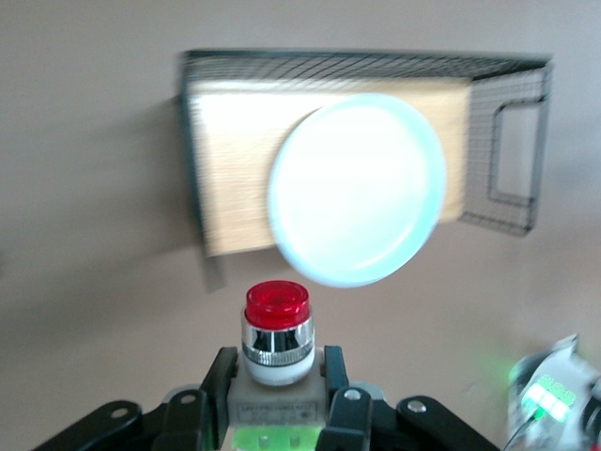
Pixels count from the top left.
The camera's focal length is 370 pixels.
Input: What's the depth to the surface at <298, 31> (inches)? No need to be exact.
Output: 19
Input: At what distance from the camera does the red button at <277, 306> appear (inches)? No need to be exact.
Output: 5
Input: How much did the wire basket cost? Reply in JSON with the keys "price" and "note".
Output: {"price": null, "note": "The photo doesn't show what the basket cost, so I can't tell."}
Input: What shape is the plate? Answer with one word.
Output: Round
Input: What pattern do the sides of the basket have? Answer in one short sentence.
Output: The sides have a dark wire mesh pattern.
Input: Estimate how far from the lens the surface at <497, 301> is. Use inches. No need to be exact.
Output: 28
